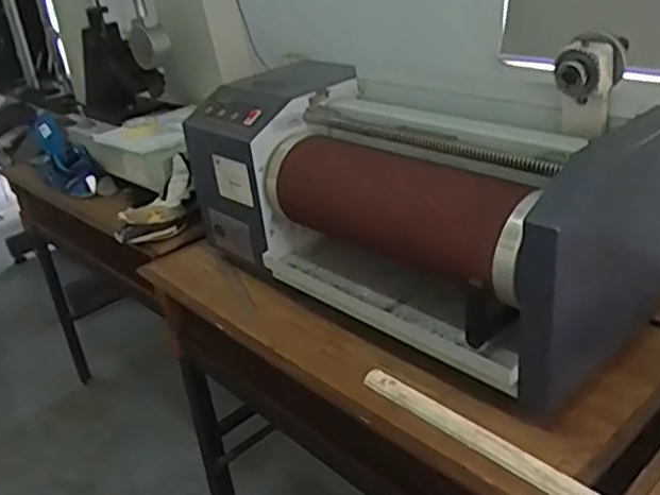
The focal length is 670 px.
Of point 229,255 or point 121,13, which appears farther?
point 121,13

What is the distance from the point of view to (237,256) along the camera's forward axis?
1245 millimetres

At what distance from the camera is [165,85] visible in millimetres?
1763

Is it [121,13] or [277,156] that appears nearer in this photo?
[277,156]

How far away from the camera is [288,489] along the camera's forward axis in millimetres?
1664

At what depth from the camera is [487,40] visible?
5.820 feet

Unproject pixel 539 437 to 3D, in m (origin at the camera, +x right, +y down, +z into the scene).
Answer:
(0.253, 0.230, 0.818)

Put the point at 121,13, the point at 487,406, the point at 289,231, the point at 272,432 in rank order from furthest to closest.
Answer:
1. the point at 121,13
2. the point at 272,432
3. the point at 289,231
4. the point at 487,406

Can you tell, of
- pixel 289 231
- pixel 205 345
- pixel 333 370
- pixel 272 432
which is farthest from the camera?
pixel 272 432

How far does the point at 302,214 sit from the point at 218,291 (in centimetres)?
22.4

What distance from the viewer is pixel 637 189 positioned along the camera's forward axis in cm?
76.8

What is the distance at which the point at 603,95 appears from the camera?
83.1 centimetres

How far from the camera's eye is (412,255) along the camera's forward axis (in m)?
1.235

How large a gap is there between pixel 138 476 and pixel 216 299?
2.627ft

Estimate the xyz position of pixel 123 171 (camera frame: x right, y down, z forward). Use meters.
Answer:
(-0.478, -0.176, 1.557)

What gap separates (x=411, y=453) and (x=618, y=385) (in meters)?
0.277

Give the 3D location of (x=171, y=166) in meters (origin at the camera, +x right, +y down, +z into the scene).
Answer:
(-0.331, -0.170, 1.405)

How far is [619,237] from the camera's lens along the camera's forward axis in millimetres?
783

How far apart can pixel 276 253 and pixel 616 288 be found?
0.551 meters

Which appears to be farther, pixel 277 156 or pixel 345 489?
pixel 345 489

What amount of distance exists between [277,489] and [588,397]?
3.348 ft

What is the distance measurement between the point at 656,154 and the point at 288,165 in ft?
1.777

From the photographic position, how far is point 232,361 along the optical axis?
1516 mm
